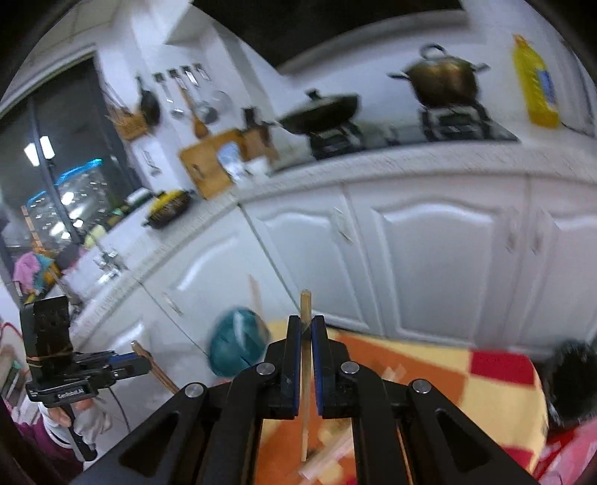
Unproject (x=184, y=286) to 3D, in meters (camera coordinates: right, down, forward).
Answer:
(-0.393, 0.075, 0.707)

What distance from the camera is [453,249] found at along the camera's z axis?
0.473 meters

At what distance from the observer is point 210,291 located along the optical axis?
78.7cm

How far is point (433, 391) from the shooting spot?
0.211ft

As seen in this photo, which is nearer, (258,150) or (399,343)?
(399,343)

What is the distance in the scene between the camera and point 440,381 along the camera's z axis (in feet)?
0.901

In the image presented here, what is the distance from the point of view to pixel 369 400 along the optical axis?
0.066m

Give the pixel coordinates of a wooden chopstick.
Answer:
(305,373)

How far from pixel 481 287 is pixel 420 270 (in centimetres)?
18.9

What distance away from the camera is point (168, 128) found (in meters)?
0.870

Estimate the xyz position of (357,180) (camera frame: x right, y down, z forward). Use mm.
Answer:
(138, -203, 517)

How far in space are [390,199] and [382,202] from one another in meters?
0.024

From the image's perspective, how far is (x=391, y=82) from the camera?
688 mm

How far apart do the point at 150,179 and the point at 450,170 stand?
1.327 m

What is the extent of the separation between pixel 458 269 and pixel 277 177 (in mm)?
577

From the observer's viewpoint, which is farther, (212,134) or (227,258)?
(212,134)

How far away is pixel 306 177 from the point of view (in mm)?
569

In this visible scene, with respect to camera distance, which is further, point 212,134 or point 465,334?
point 212,134

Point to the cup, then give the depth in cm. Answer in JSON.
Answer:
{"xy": [235, 343], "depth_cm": 40.0}
